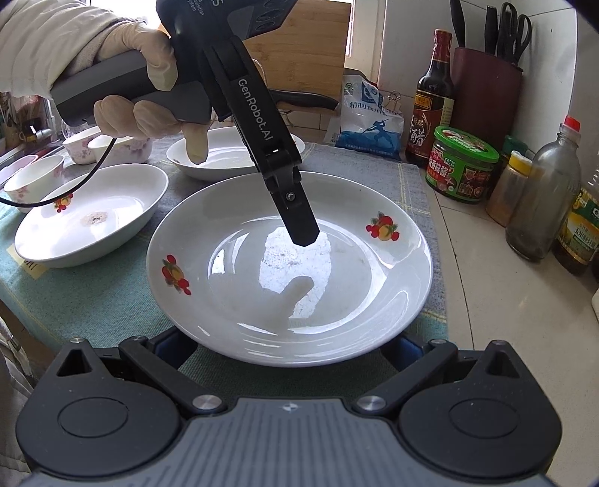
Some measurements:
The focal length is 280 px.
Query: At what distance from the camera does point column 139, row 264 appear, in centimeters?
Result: About 21.2 cm from the camera.
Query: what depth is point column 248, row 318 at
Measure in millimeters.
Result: Around 153 mm.
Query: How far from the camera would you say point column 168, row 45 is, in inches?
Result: It's roughly 5.0 in from the lens.
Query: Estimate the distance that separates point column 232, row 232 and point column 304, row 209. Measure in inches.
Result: Around 2.9 in.
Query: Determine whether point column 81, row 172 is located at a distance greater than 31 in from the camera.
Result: no
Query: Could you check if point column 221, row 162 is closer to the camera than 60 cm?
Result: yes
